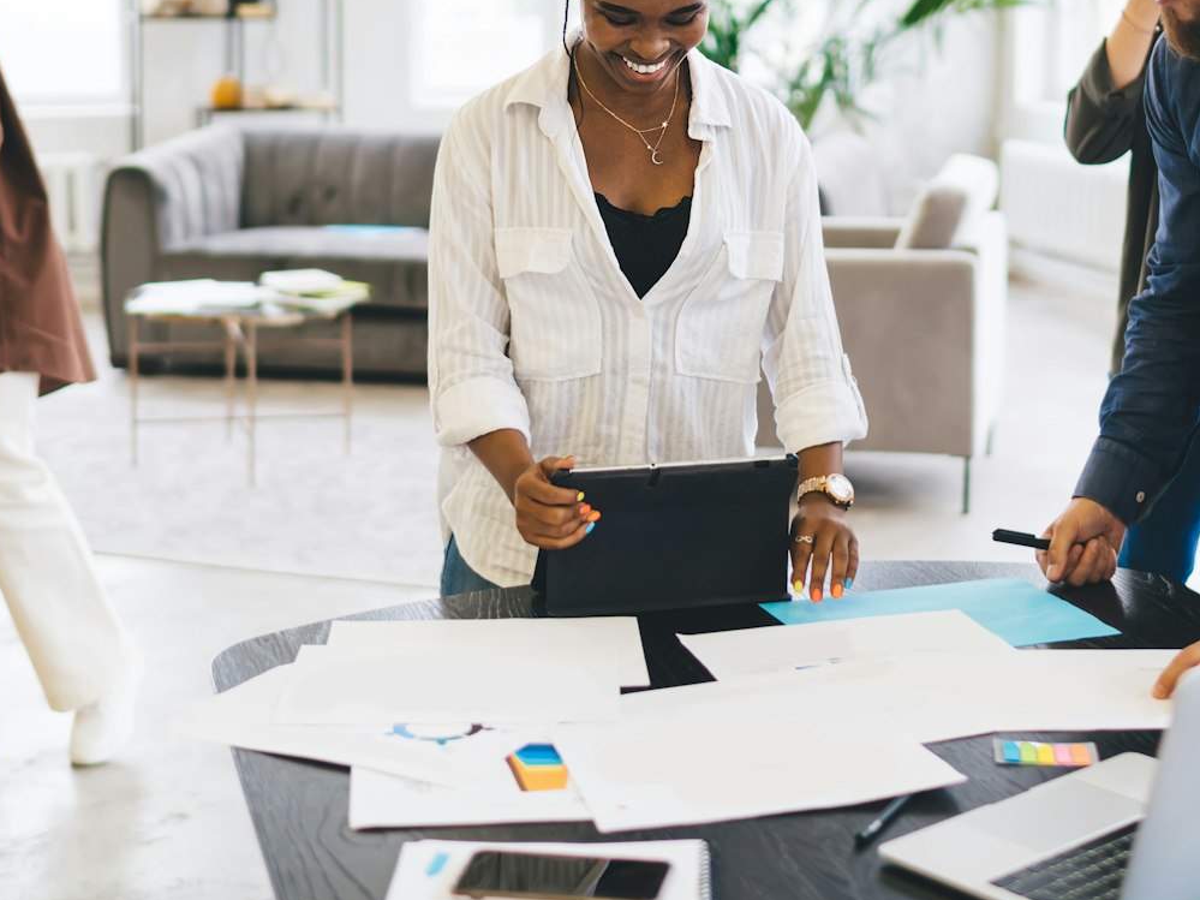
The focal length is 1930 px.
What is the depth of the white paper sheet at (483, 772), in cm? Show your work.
Edge pixels: (349, 796), (577, 787)
Actual size ~ 16.1 cm
Size in pixels = sqrt((577 - 349)**2 + (796 - 787)**2) = 228 px
Depth = focal length * actual size / size in pixels = 1930 * 16.1 / 228 = 136.3 cm
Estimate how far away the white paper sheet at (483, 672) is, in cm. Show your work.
Edge pixels: (292, 679), (645, 674)
Actual size ~ 29.3 cm
Size in pixels = sqrt((645 - 292)**2 + (679 - 674)**2) = 353 px
Depth = focal length * actual size / size in pixels = 1930 * 29.3 / 353 = 160.2 cm
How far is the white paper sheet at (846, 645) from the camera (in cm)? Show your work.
Edge pixels: (695, 658), (988, 630)
Actual size ~ 25.8 cm
Size in pixels = sqrt((988 - 695)**2 + (658 - 630)**2) = 294 px
Depth = focal length * actual size / size in pixels = 1930 * 25.8 / 294 = 169.4 cm
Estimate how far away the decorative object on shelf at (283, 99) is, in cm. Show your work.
Edge pixels: (240, 95), (337, 99)
Actual size ~ 39.5 cm
Size in pixels = sqrt((337 - 240)**2 + (99 - 95)**2) = 97 px
Depth = focal length * actual size / size in pixels = 1930 * 39.5 / 97 = 785.9 cm
